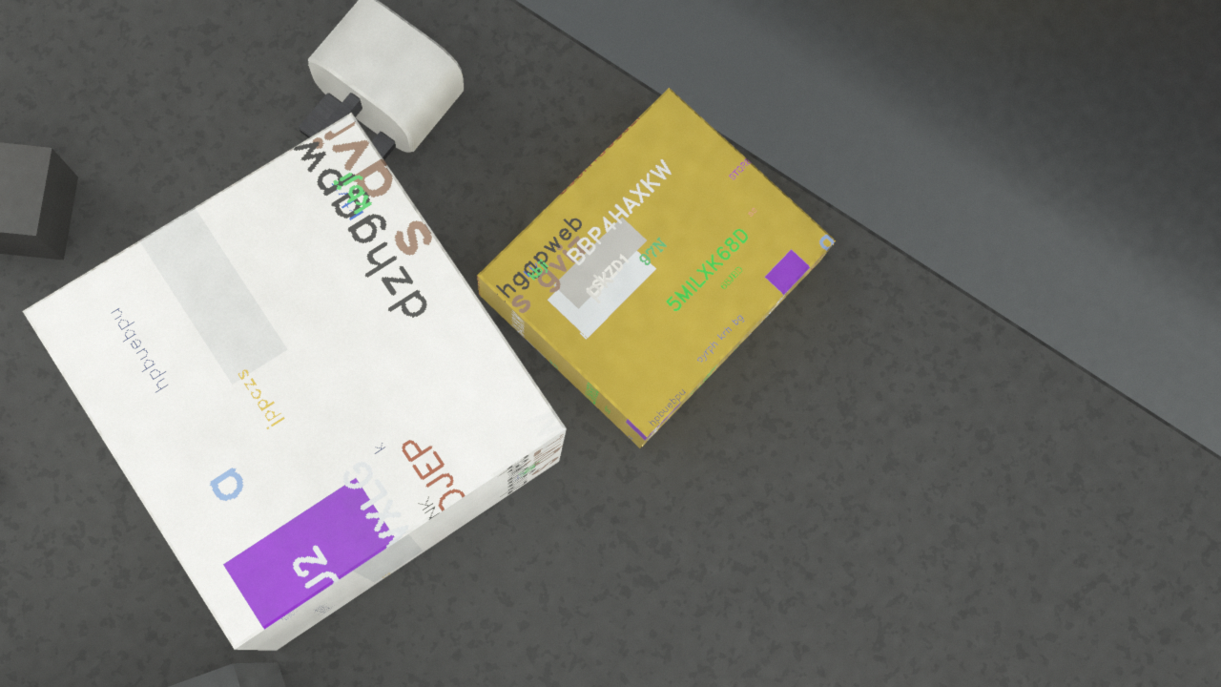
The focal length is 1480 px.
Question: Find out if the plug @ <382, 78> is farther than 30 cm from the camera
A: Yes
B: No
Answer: A

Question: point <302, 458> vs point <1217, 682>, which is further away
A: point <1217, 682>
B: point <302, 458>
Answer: A

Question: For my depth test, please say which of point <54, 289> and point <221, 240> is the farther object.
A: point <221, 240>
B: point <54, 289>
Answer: B

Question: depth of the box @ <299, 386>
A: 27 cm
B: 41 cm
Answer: B

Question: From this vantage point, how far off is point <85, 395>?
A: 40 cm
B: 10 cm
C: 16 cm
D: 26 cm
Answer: A

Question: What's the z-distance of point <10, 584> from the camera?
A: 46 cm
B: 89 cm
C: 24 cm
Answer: A

